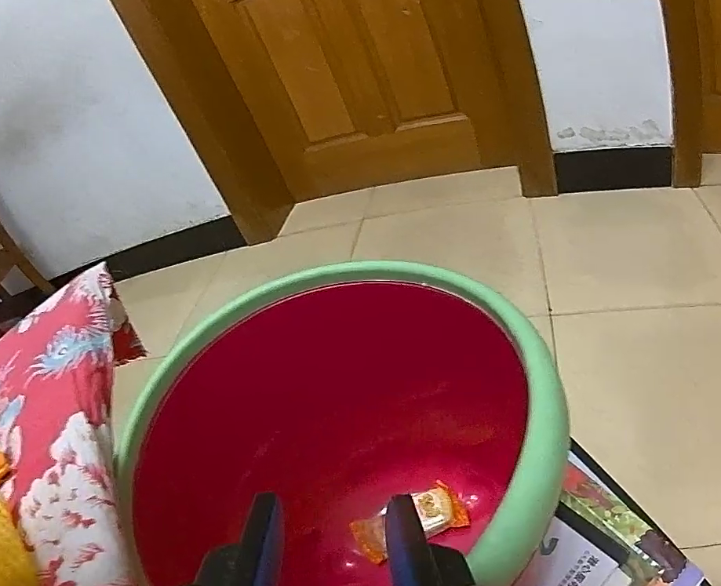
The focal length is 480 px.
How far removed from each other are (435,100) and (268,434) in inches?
49.97

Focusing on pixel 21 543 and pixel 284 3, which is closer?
pixel 21 543

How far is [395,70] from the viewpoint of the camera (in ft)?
4.364

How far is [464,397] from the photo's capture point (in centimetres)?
32.7

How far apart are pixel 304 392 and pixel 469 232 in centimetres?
98.1

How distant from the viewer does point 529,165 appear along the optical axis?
1.225 metres

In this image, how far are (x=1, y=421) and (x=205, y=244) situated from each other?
4.550 feet

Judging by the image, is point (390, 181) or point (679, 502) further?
point (390, 181)

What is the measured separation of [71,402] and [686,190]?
1434 mm

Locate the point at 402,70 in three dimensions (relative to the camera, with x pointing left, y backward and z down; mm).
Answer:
(-127, -1327, -666)

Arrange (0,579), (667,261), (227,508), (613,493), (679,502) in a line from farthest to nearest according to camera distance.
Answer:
1. (667,261)
2. (679,502)
3. (613,493)
4. (227,508)
5. (0,579)

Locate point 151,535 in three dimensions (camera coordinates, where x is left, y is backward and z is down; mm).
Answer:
(120, -229, 134)

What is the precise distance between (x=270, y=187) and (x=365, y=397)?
4.360 feet

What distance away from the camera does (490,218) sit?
1263 mm

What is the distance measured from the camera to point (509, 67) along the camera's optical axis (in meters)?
1.061

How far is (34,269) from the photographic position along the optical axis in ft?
5.426

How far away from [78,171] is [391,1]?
1.168 metres

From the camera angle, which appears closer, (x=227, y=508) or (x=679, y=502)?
(x=227, y=508)

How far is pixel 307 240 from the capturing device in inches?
58.38

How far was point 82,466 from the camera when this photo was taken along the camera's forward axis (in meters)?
0.215

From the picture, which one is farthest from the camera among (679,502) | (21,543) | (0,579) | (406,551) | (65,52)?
(65,52)

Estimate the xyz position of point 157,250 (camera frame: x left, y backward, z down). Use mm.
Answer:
(744, -1678, -179)

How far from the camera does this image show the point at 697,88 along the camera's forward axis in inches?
36.97
